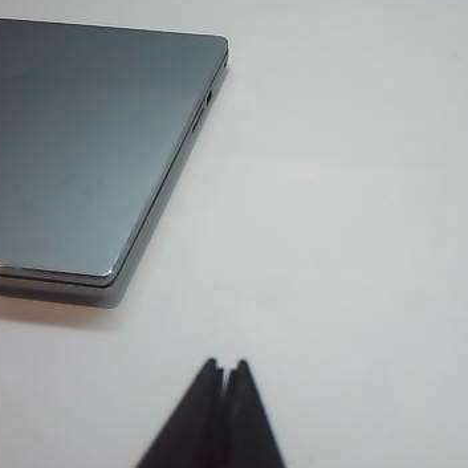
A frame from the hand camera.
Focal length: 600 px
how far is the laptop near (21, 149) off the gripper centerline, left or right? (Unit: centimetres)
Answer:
Just about 13.5cm to the left.
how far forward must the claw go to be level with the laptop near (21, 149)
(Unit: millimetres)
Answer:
209mm.
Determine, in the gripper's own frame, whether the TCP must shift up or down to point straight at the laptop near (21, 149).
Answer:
Shift down.
